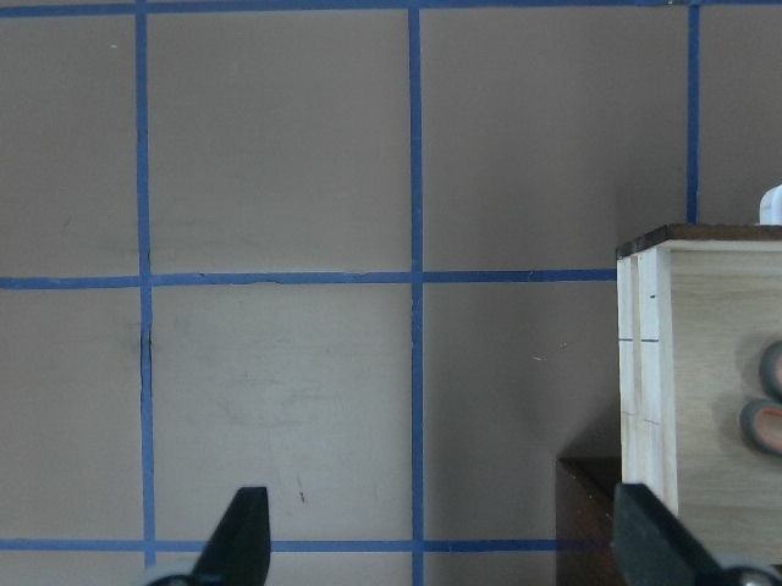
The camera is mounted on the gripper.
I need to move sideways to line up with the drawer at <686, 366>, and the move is 18 cm to the right.
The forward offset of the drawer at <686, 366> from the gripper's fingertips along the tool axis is 22 cm.
